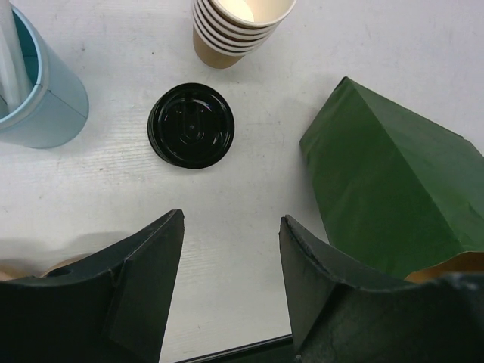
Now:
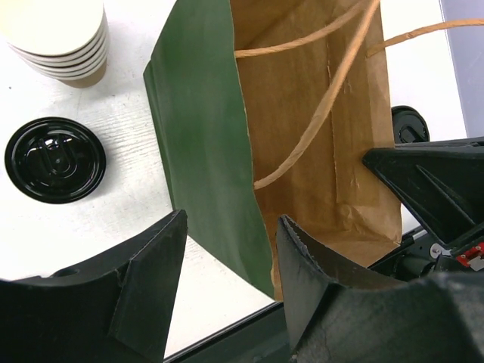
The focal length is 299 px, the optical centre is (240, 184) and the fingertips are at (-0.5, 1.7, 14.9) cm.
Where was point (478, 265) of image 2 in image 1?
out of view
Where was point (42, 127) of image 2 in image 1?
[191, 92]
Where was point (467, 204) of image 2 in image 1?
out of view
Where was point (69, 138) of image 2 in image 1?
[203, 110]
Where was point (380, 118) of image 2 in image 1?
out of view
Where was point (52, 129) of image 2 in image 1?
[194, 97]
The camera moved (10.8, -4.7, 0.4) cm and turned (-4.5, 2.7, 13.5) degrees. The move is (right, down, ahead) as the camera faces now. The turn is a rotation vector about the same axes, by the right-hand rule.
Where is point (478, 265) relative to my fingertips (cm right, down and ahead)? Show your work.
Same point in image 1: out of view, so can't triangulate
Depth ≈ 17.2 cm
Right of the camera ≈ 13.9 cm
Down from the camera ≈ 4.7 cm
Offset = (right, down, depth) − fingertips = (13.9, 4.7, 17.2) − (-0.5, 1.7, 14.9) = (14.4, 3.0, 2.3) cm
Between the fingers? no
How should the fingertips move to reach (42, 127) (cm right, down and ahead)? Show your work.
Same point in image 1: (191, 92)
Lens distortion: small
With the camera's turn undone = (191, 92) rotated by (4.5, -2.7, -13.5) degrees = (151, 81)
Shift in x = 151 − 42 = 109 px
Pixels from centre = 151 − 240 = -89 px
Depth = (focal length × move right − pixels from centre × move ahead) ÷ shift = (299 × 10.8 − (-89) × 0.4) ÷ 109 = (3229.2 − (-35.6)) ÷ 109 = 3264.8 ÷ 109 = 30.0 cm
Right of the camera ≈ -20.2 cm
Down from the camera ≈ -5.9 cm
Offset = (right, down, depth) − fingertips = (-20.2, -5.9, 30.0) − (-0.5, 1.7, 14.9) = (-19.7, -7.6, 15.1) cm
Between the fingers? no
